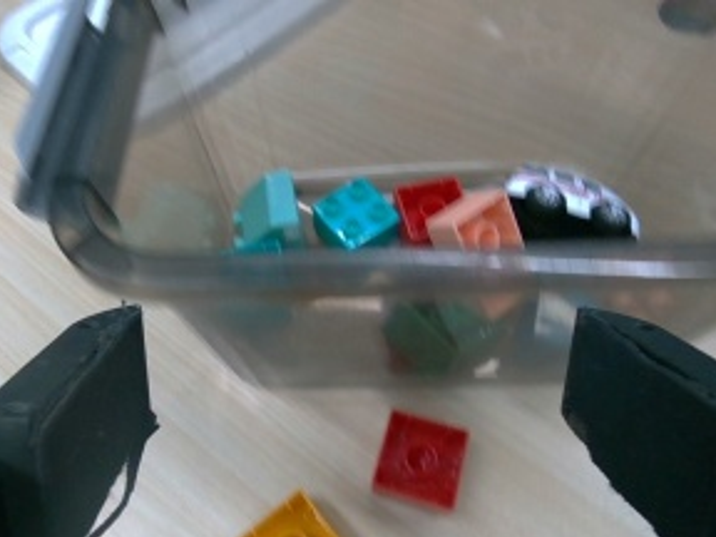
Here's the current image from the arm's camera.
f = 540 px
Jaw opening for the red block at (423, 448) (centimetres)? about 3.2 cm
What's the 3D distance the teal block at (354, 215) to the orange block at (473, 224) (centimetres)? about 5.8 cm
Distance of the red block at (423, 448) from the lens (centimetres)? about 21.5 cm
What's the depth to the teal block at (354, 215) (centimetres)? about 26.5 cm
